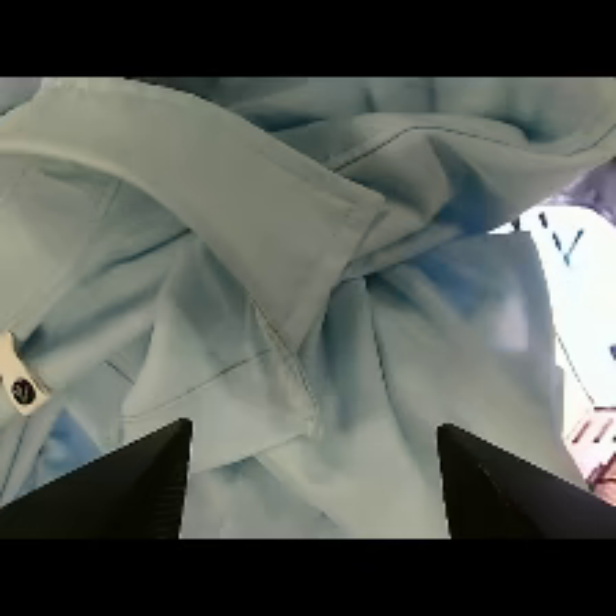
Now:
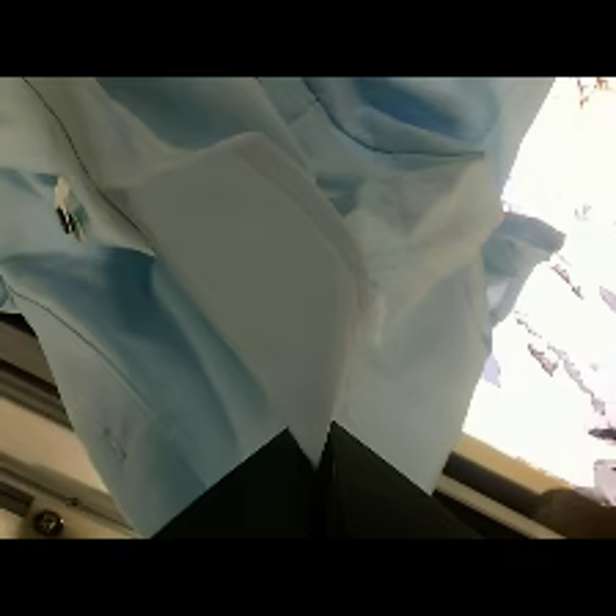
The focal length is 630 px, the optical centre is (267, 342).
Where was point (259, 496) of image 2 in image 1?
on the gripper
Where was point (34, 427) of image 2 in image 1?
out of view
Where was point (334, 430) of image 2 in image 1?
on the gripper
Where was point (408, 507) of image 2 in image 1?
on the gripper
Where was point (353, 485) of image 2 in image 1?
on the gripper
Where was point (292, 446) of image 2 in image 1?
on the gripper
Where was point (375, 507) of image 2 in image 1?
on the gripper
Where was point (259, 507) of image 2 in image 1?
on the gripper
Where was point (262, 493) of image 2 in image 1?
on the gripper
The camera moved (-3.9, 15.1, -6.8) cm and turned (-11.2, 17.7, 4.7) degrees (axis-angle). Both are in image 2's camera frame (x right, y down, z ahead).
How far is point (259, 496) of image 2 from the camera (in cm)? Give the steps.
In image 1: it moves with the camera, so can't triangulate
Estimated depth ≈ 11.6 cm
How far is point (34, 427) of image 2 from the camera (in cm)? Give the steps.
In image 1: out of view, so can't triangulate
Estimated depth ≈ 38.3 cm
